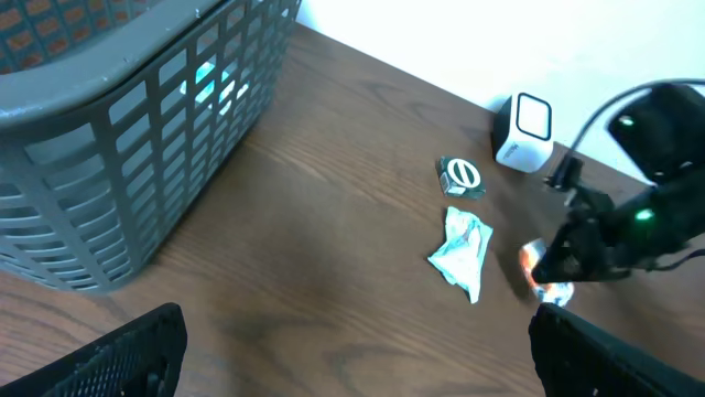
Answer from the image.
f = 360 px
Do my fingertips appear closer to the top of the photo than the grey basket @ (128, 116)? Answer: No.
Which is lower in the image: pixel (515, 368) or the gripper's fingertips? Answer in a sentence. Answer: In the image, pixel (515, 368) appears lower than the gripper's fingertips.
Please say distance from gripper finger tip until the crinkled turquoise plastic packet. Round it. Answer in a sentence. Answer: The distance from the fingertips to the crinkled turquoise plastic packet is 0.37m.
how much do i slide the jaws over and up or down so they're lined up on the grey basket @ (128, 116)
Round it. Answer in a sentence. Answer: The planar move that aligns the end effector with the grey basket @ (128, 116) is 0.11m to the left and 0.03m up.
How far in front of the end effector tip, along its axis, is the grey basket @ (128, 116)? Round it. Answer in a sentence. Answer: The axial distance from the jaws to the grey basket @ (128, 116) is 0.11m.
